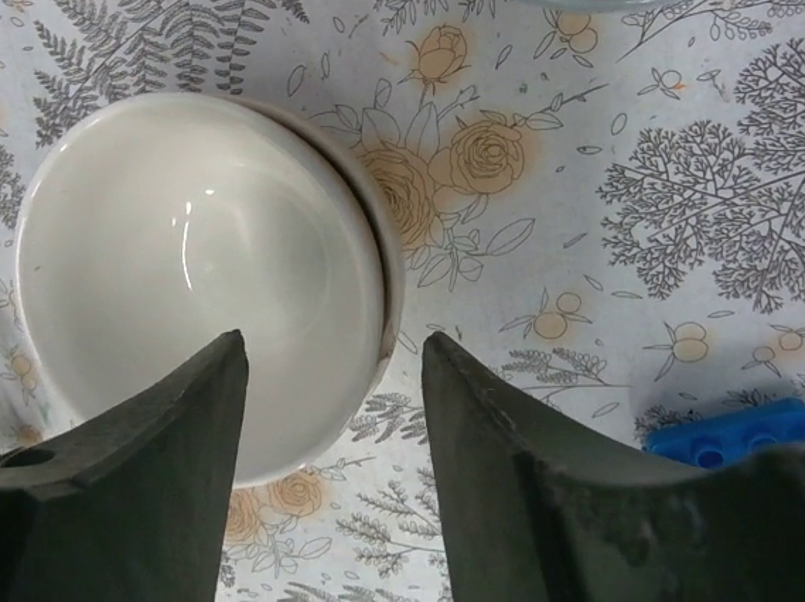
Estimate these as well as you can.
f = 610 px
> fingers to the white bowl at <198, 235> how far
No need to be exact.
Approximately 10 centimeters
